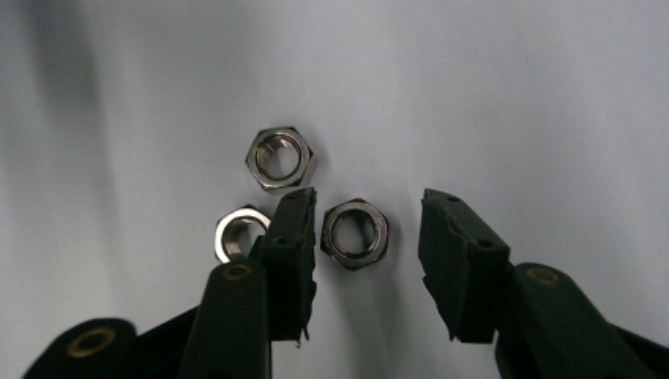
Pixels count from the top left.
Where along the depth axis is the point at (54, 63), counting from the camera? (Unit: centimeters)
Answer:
14.2 centimetres.
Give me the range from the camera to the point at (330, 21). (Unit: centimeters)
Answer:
13.5 centimetres.
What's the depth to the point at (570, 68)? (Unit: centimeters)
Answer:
12.5 centimetres.
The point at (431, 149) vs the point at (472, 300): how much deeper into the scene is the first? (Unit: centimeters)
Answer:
5.4 centimetres.
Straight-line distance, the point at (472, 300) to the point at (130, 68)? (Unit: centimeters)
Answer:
15.0 centimetres.
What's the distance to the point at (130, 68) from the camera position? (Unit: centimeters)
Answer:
13.9 centimetres.
